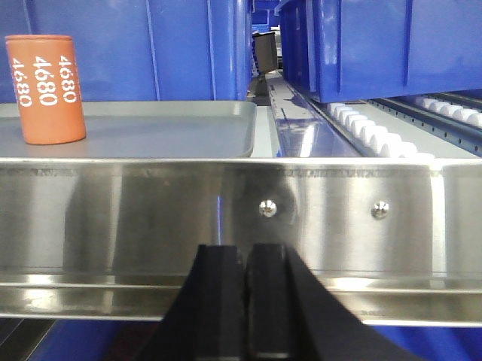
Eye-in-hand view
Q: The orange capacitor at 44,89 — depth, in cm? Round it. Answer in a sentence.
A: The range from the camera to the orange capacitor at 44,89 is 28 centimeters.
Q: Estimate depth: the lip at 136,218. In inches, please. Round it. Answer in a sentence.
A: The lip at 136,218 is at a depth of 8 inches.
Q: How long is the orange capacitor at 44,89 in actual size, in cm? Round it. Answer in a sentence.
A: The real-world length of the orange capacitor at 44,89 comes to approximately 8 centimeters.
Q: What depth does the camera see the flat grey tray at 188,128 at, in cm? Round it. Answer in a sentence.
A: The z-distance from the camera to the flat grey tray at 188,128 is 36 centimeters.
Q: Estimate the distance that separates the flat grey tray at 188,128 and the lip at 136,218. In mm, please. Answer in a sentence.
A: In the real scene, the flat grey tray at 188,128 and the lip at 136,218 are separated by 175 millimeters, point to point.
